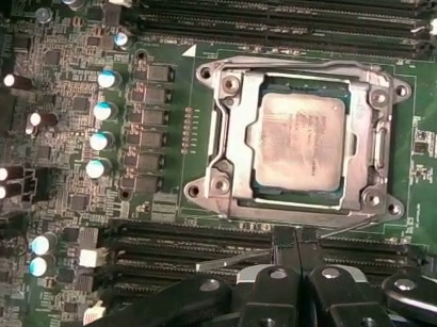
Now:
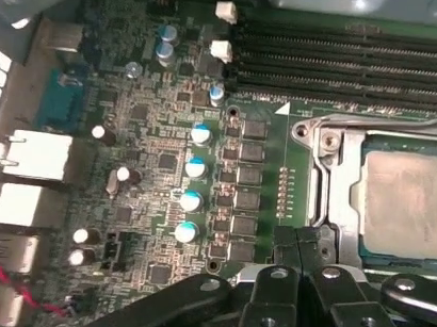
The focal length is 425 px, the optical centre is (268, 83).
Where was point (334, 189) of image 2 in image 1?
[232, 128]
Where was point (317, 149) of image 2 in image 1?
[217, 91]
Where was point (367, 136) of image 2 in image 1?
[266, 78]
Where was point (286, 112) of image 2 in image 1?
[192, 54]
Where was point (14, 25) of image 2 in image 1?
out of view
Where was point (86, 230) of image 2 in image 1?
[8, 168]
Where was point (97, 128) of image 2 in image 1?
[8, 77]
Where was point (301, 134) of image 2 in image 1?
[206, 76]
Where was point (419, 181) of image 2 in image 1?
[311, 121]
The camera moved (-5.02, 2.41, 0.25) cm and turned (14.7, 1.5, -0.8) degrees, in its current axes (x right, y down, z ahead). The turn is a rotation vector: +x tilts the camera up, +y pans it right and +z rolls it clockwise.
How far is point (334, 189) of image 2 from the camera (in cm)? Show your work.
Match in image 1: (232, 128)
Lens distortion: small
Without the rotation = (232, 128) rotated by (-14.7, -1.5, 0.8) degrees = (217, 244)
Parallax in x = 217 − 334 = -117 px
Pixels from centre = 217 − 268 = -51 px
Depth = (focal length × move right − pixels from centre × move ahead) ÷ parallax = (425 × (-5.02) − (-51) × 0.25) ÷ (-117) = (-2133.5 − (-12.75)) ÷ (-117) = -2120.75 ÷ (-117) = 18.1 cm
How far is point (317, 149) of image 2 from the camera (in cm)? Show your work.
Match in image 1: (217, 91)
Lens distortion: small
Without the rotation = (217, 91) rotated by (-14.7, -1.5, 0.8) degrees = (203, 202)
Parallax in x = 203 − 317 = -114 px
Pixels from centre = 203 − 268 = -65 px
Depth = (focal length × move right − pixels from centre × move ahead) ÷ parallax = (425 × (-5.02) − (-65) × 0.25) ÷ (-114) = (-2133.5 − (-16.25)) ÷ (-114) = -2117.25 ÷ (-114) = 18.6 cm
